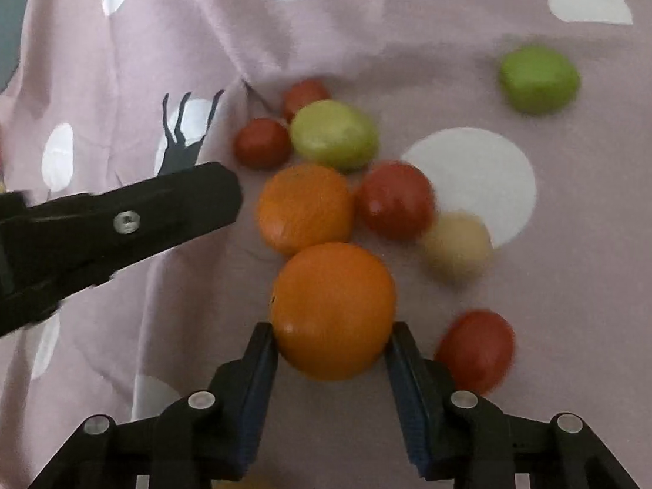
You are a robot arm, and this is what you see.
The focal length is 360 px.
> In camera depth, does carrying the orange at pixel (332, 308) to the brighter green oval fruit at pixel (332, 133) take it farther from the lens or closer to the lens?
farther
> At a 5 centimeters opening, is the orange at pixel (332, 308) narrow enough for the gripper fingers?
yes
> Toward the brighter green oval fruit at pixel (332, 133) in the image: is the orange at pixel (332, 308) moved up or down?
up
